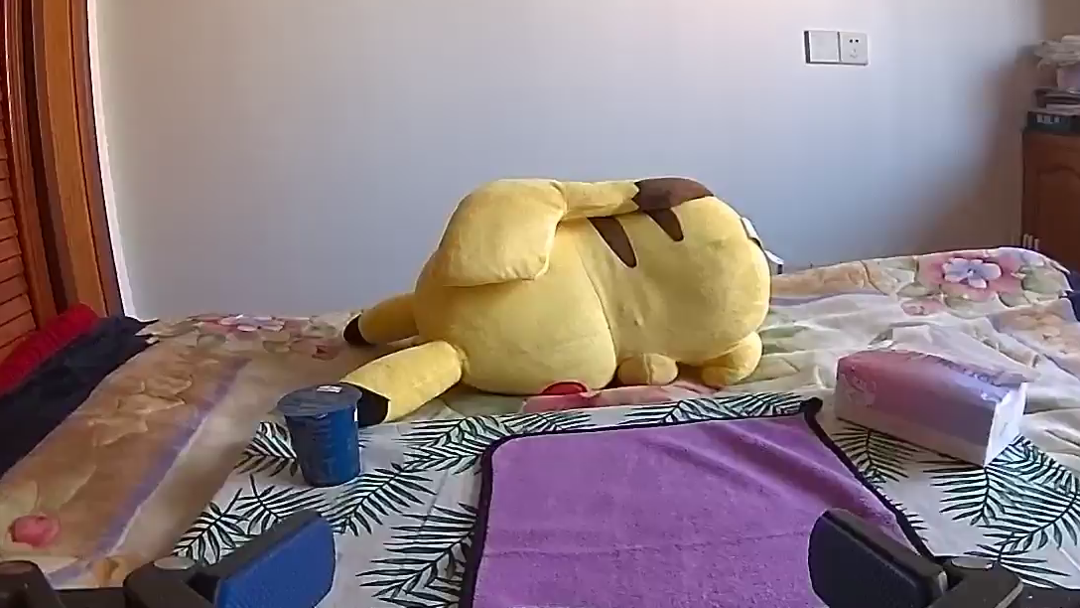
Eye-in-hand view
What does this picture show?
A big yellow plush toy lies on a bed with a floral cover, behind a blue cup, a purple cloth and a pink and white pack, with two gripper jaws in the foreground.
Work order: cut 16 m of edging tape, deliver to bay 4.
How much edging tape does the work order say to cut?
The work order says to cut 16 m of edging tape.
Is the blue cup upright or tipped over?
Upright
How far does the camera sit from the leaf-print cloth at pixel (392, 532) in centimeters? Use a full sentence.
Seen from the camera, the leaf-print cloth at pixel (392, 532) lies at a depth of 47.8 cm.
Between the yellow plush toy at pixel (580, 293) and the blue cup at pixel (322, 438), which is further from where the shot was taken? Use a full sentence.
Of the blue cup at pixel (322, 438) and the yellow plush toy at pixel (580, 293), the more distant from the viewpoint is the yellow plush toy.
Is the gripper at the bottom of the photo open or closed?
The gripper is open.
